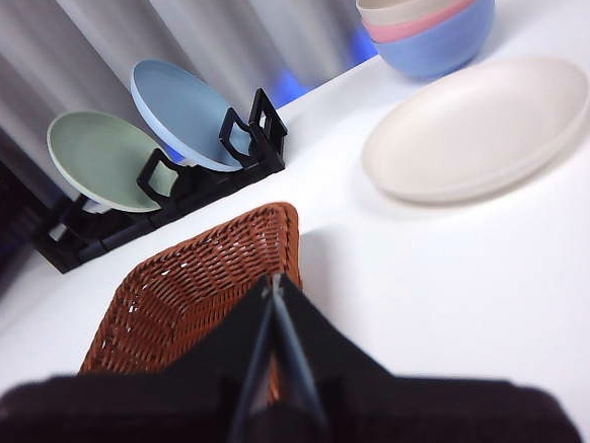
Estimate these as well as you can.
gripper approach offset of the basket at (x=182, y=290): 11 in
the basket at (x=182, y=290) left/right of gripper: Left
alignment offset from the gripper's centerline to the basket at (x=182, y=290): 4 in to the left, 7 in down
